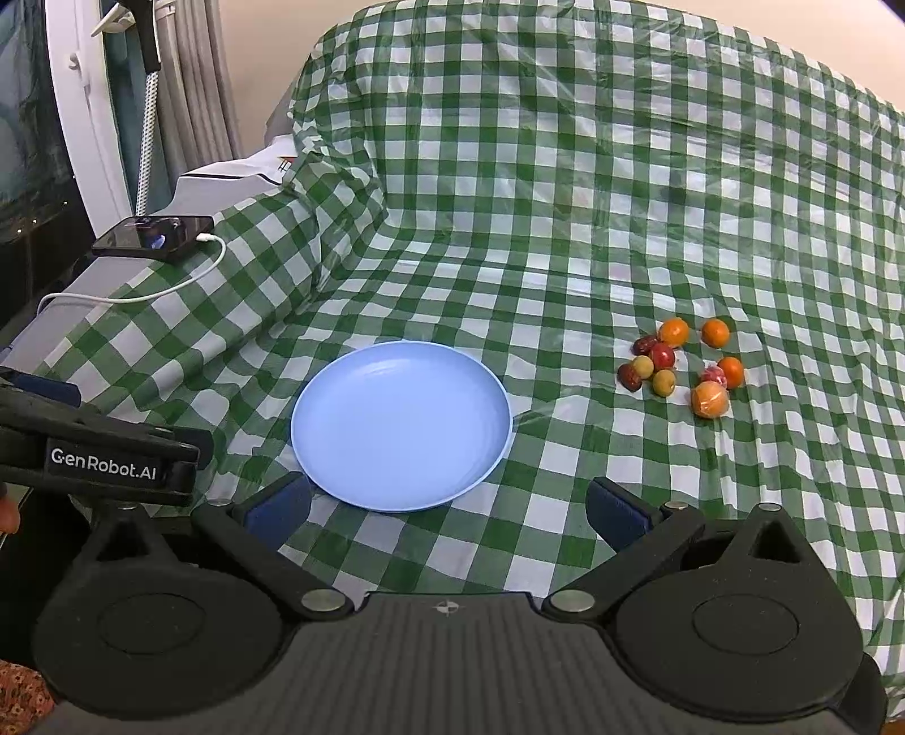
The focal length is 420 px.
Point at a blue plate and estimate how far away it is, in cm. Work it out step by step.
Pixel: (397, 427)
Edge pixels: (298, 459), (505, 392)
Size in pixels = sqrt((505 - 298)**2 + (459 - 392)**2) = 218 px
Physical size ~ 19.5 cm
Depth = focal length * physical size / size in pixels = 420 * 19.5 / 218 = 37.6 cm
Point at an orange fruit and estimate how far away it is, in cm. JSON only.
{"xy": [714, 333], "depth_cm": 44.6}
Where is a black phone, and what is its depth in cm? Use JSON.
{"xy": [168, 236], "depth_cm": 35.5}
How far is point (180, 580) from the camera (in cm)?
5.3
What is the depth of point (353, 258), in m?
0.595
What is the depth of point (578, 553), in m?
0.291
